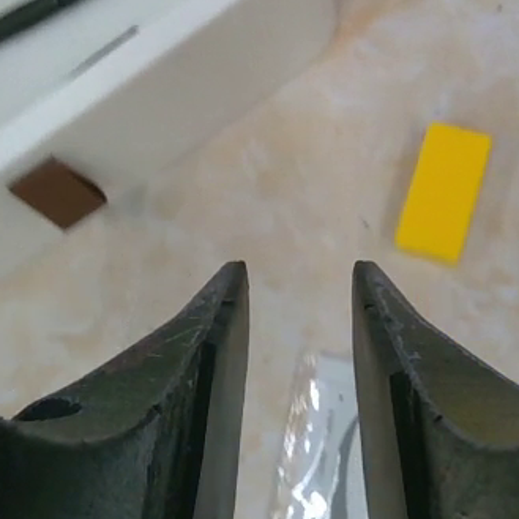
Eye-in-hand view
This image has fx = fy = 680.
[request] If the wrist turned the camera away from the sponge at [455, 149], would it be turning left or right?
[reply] Left.
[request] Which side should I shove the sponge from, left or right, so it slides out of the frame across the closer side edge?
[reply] Left.
